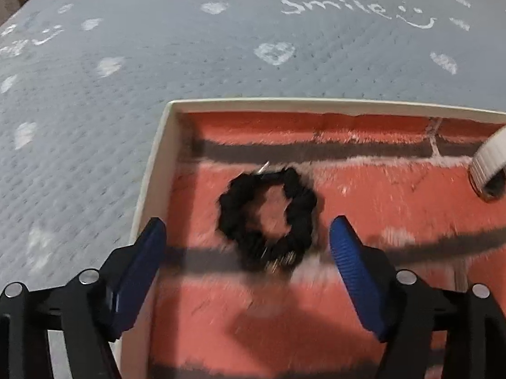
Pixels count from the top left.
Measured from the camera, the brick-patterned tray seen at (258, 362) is 13 centimetres away.
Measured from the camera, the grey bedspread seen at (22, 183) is 20 centimetres away.
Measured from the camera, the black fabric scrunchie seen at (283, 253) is 15 centimetres away.
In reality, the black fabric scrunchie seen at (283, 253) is 5 centimetres wide.
